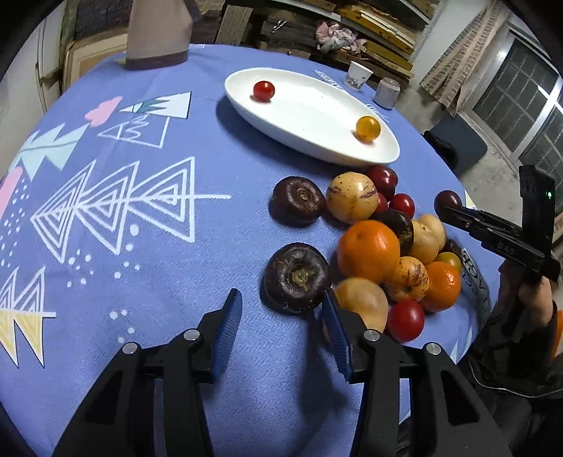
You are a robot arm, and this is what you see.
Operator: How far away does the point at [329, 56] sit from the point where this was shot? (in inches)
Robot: About 41 in.
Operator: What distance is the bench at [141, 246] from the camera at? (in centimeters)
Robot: That's 12 cm.
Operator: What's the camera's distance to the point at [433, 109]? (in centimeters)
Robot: The depth is 116 cm.
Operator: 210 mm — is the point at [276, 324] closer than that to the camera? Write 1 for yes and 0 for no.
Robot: 1
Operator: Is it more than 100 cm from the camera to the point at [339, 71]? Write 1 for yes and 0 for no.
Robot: 0
